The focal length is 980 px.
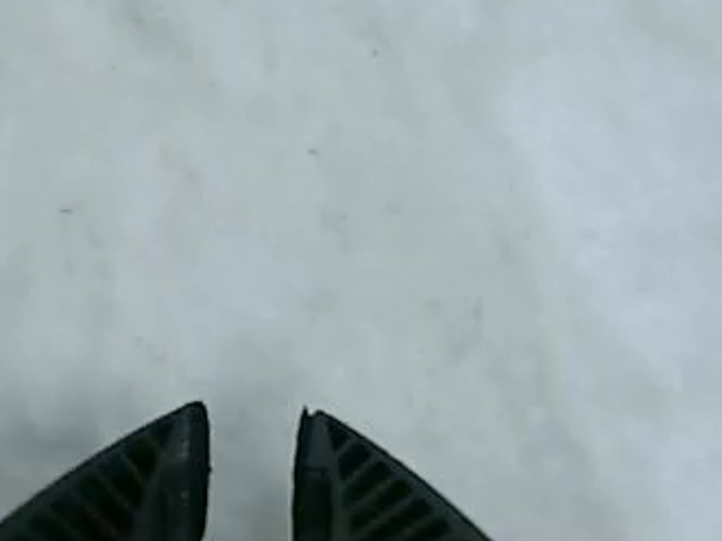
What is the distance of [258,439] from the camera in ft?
0.489

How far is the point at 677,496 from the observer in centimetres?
15.0

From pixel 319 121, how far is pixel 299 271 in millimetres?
24

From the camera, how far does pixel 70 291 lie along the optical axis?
0.497ft

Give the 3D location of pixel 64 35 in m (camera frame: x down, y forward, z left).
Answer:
(-0.038, 0.157, 0.048)

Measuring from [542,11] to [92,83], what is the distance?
7.2 cm

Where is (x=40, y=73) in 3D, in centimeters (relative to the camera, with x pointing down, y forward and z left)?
(-3.2, 15.6, 5.1)

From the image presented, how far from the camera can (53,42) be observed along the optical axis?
0.157 metres

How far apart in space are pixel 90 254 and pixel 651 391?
0.089 m

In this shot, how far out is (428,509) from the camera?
0.113m

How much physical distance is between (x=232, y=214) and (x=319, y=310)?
0.067 feet

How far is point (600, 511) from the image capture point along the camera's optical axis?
0.149 metres

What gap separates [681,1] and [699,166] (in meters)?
0.026

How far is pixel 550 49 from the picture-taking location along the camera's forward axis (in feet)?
0.524

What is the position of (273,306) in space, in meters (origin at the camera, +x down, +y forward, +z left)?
(0.006, 0.152, 0.014)

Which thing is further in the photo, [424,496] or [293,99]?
[293,99]

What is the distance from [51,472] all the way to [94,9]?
0.074 metres

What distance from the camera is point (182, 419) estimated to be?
0.426 feet

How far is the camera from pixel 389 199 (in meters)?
0.155

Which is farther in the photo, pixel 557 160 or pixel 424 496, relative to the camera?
pixel 557 160
